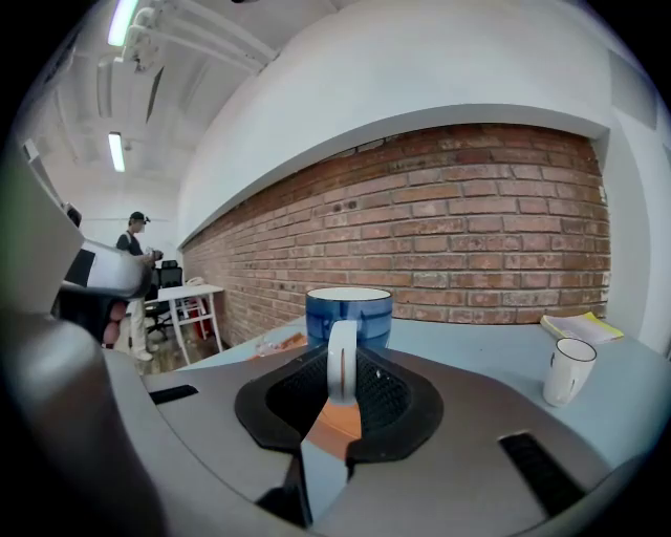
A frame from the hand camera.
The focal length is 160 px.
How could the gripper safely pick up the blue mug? Close the jaws gently around its white handle and lift it slowly, keeping it level.
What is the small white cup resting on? The small white cup is on the light blue tabletop.
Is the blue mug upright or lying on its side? The blue mug is upright.
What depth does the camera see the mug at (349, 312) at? 11.1 cm
